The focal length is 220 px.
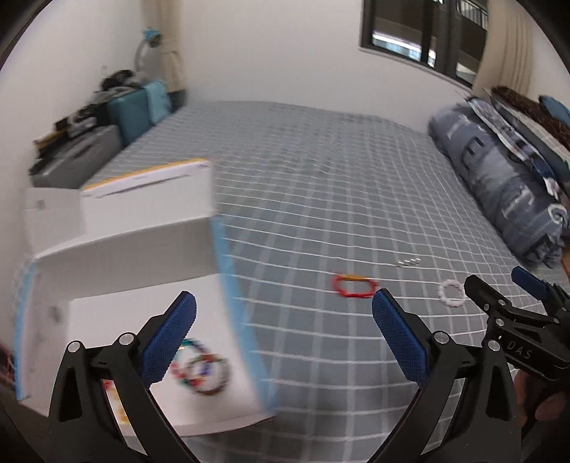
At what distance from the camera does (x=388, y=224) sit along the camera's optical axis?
474 mm

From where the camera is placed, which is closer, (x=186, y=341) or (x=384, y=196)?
(x=186, y=341)

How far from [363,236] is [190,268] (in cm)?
33.4

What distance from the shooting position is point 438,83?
72.4 cm

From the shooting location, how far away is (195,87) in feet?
3.30

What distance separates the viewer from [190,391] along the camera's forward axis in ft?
0.68

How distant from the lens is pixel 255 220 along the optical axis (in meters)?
0.45

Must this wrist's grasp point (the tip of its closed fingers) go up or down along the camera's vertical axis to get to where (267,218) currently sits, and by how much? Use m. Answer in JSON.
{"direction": "up", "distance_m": 0.066}

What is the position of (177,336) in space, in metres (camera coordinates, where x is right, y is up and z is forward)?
(-0.047, -0.046, 0.082)

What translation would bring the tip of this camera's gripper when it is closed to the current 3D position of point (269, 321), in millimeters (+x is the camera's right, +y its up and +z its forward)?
(-18, -88, 160)

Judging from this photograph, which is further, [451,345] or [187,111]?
[187,111]

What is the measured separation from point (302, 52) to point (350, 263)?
41.56 inches

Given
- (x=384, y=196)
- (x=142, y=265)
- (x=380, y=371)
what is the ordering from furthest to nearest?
(x=384, y=196), (x=142, y=265), (x=380, y=371)

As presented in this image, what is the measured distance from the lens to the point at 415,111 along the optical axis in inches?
34.93

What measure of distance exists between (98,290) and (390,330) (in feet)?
1.34

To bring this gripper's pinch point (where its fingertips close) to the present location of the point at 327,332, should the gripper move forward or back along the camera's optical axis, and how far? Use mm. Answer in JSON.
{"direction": "forward", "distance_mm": 150}

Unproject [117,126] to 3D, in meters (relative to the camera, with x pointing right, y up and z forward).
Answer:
(-0.755, 0.488, 0.694)

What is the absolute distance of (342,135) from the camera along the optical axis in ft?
2.80

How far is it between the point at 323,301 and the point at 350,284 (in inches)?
2.36

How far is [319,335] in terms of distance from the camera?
0.28 metres

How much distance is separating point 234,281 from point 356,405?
0.845ft

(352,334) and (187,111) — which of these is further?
(187,111)

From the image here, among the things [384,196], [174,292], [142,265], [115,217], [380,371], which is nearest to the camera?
[380,371]

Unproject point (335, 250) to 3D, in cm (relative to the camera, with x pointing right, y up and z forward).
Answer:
(9.7, -3.1, 39.9)

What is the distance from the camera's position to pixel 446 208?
0.55m

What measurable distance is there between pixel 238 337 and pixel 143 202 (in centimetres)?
36.5

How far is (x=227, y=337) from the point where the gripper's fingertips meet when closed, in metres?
0.19
